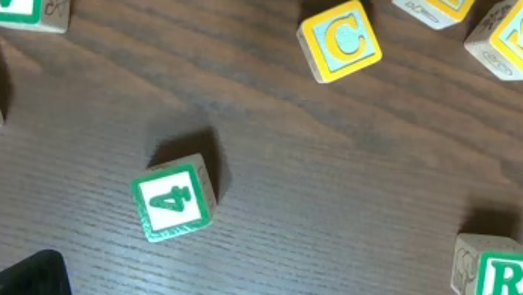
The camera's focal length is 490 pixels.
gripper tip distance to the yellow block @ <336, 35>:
5.7 inches
